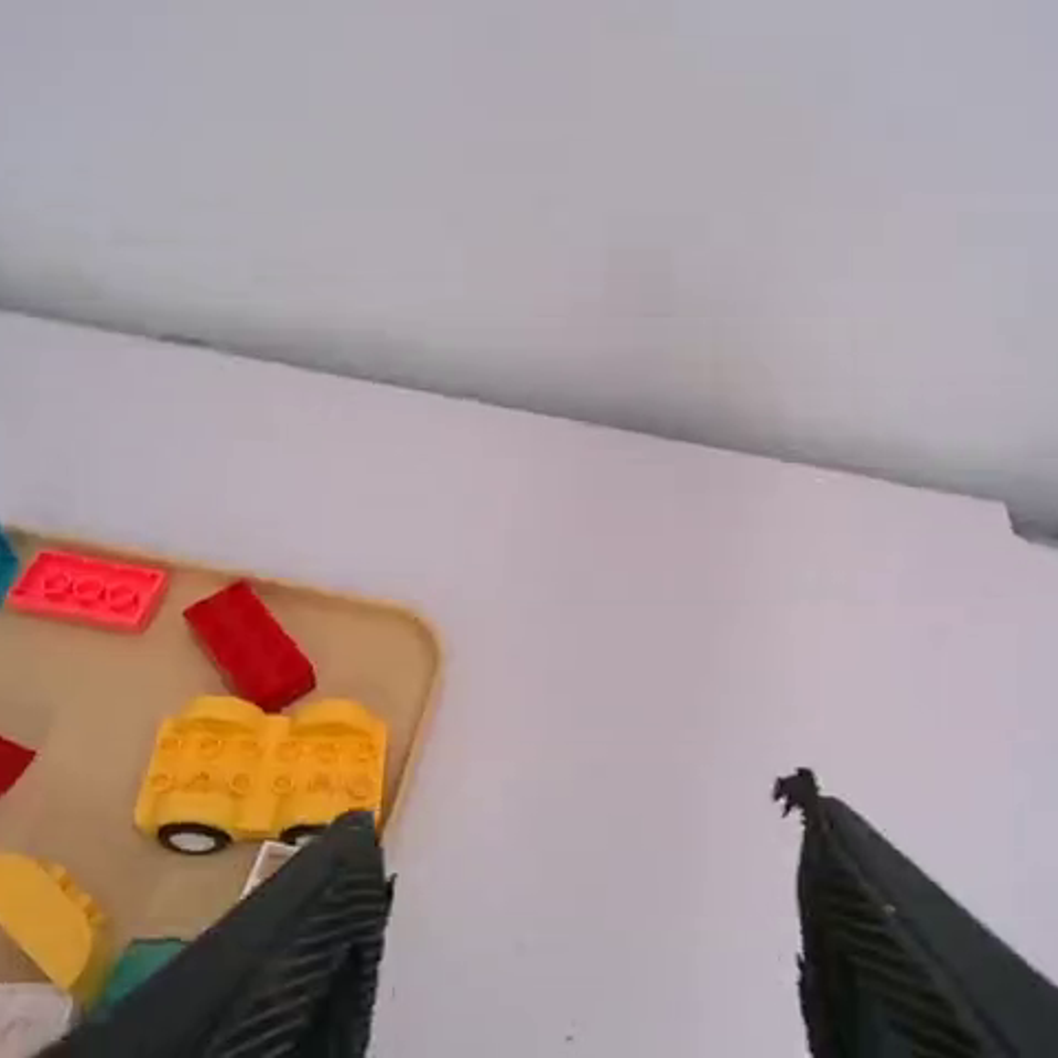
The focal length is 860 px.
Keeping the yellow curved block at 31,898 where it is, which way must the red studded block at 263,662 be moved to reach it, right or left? Left.
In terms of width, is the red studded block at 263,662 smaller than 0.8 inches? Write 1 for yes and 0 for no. 0
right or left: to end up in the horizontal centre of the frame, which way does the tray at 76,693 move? Right.
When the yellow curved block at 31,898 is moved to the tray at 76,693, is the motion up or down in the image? Up.
